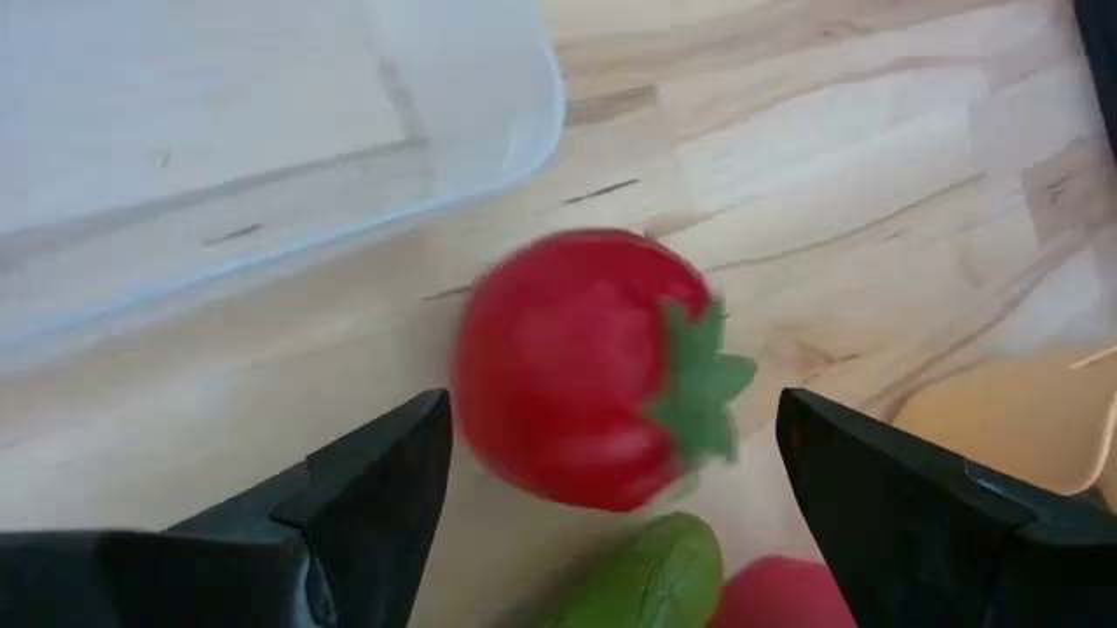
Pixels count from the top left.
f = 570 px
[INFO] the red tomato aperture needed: 7 cm.
